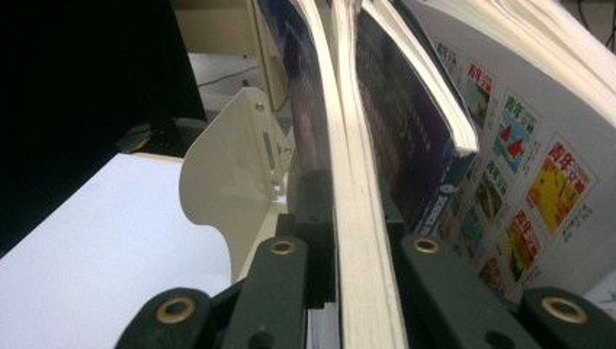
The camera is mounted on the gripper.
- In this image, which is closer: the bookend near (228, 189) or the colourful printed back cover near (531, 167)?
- The colourful printed back cover
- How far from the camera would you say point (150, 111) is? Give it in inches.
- About 58.4 inches
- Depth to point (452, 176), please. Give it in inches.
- About 3.2 inches
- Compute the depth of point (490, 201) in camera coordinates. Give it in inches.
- About 6.4 inches
